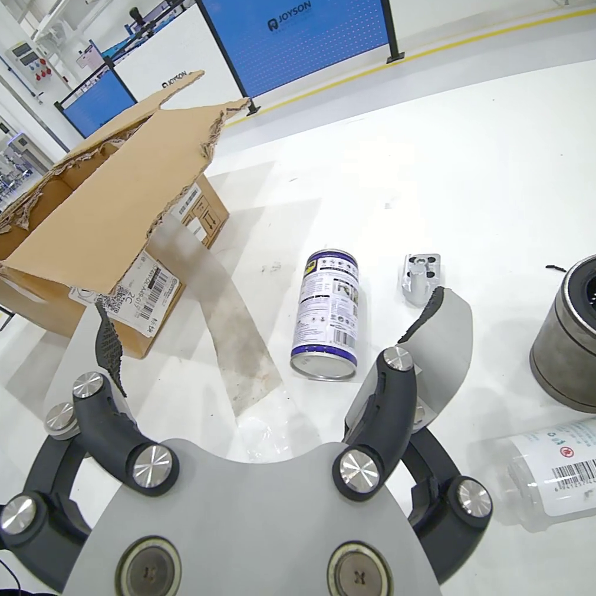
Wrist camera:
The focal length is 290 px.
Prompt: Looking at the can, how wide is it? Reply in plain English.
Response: Probably around 0.044 metres.

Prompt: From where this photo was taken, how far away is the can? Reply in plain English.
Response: It's about 0.197 metres away.

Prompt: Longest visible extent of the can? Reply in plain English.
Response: That's around 0.101 metres.

